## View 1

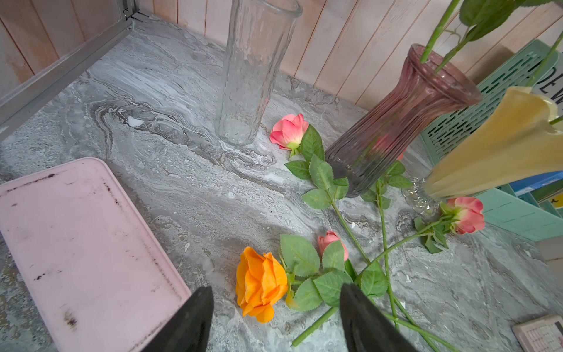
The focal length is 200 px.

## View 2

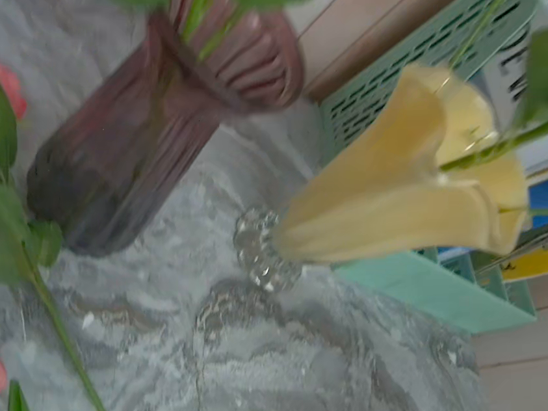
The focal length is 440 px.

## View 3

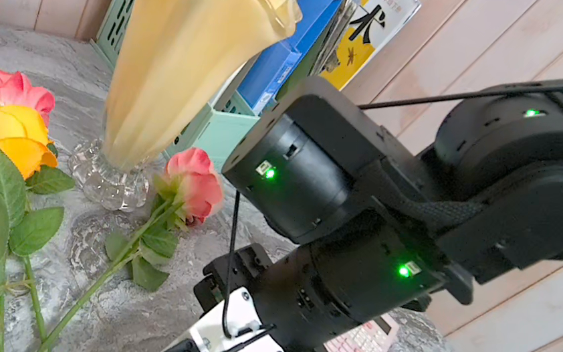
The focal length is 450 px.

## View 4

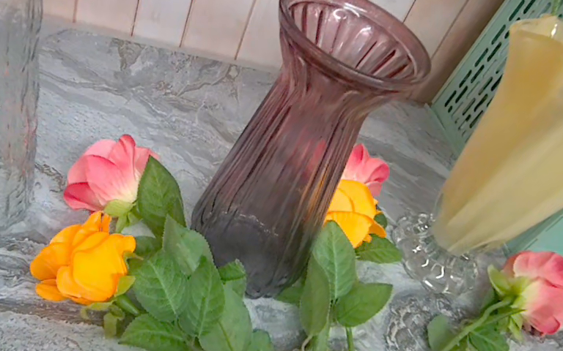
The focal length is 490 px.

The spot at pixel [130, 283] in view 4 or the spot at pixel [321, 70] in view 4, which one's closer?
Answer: spot at pixel [321, 70] in view 4
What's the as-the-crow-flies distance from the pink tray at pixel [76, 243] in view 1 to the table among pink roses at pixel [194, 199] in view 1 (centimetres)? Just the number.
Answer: 11.6
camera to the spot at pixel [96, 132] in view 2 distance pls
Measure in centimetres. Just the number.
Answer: 26.0
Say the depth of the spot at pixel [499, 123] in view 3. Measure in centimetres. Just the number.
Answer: 23.2
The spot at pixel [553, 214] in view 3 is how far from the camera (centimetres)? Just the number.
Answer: 21.0
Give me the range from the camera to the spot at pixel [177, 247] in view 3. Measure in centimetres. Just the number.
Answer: 45.2
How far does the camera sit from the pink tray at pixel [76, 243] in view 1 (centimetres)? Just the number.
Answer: 18.1
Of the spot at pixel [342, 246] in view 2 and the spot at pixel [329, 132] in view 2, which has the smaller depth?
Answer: spot at pixel [342, 246] in view 2
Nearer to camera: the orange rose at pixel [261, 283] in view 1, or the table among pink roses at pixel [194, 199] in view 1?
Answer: orange rose
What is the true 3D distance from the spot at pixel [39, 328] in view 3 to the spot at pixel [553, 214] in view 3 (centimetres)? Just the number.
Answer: 29.0
